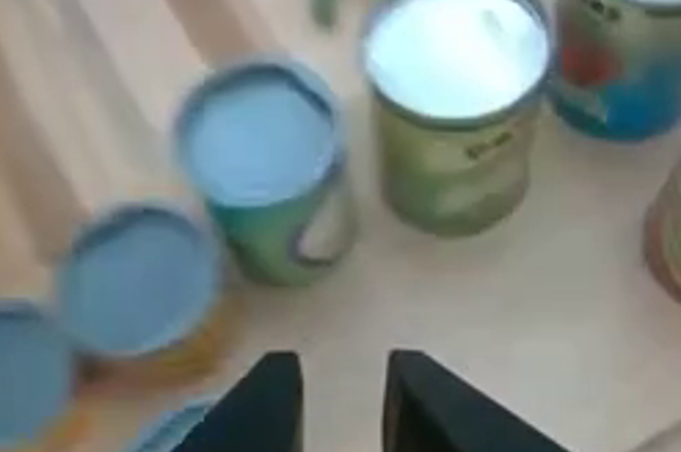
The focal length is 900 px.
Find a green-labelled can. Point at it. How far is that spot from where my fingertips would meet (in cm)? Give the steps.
Where the fingertips would meet: at (347, 394), depth ≈ 10.9 cm
Green-labelled can: at (257, 125), depth ≈ 34.7 cm
Ahead = object depth - fingertip depth = 34.7 - 10.9 = 23.8 cm
Right of the fingertips ≈ -1.1 cm
Down from the fingertips ≈ -6.3 cm
Distance = √(ahead² + right² + down²) = √(23.8² + (-1.1)² + (-6.3)²) = 24.6 cm
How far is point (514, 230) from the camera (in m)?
0.392
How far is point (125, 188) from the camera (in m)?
0.487
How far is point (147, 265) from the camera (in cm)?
35.7
